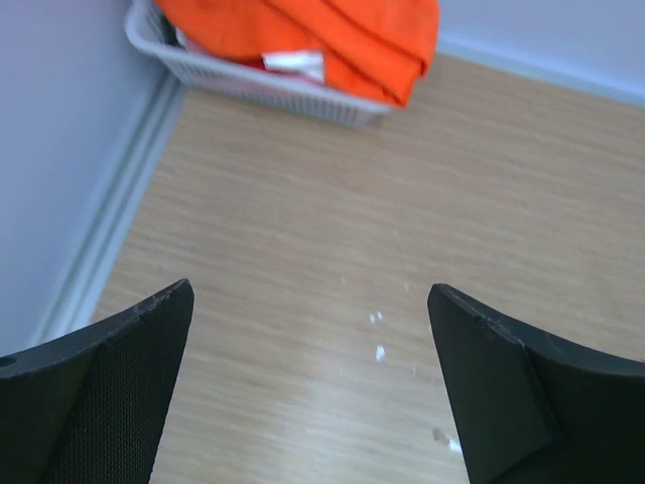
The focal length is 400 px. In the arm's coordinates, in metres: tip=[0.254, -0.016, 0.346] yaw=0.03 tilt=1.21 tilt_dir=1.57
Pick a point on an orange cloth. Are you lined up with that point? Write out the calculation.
Orange cloth: pixel (377, 44)
Spot straight below the gripper: (296, 351)
Error right in the picture ≈ 0.081 m
Error up in the picture ≈ 0.320 m
Picture right, in the arm's axes = (cos(yaw), sin(yaw)) = (cos(0.03), sin(0.03)) = (1.000, 0.030)
Picture up, in the arm's axes = (-sin(yaw), cos(yaw)) = (-0.030, 1.000)
Move = error right * picture right + error up * picture up = 0.081 * (1.000, 0.030) + 0.320 * (-0.030, 1.000) = (0.071, 0.322) m
New position = tip + move = (0.254, -0.016) + (0.071, 0.322) = (0.325, 0.306) m
Distance to move = sqrt(0.071^2 + 0.322^2) = 0.330 m
Lined up (within 0.02 m)? 0.330 >= 0.02, so no
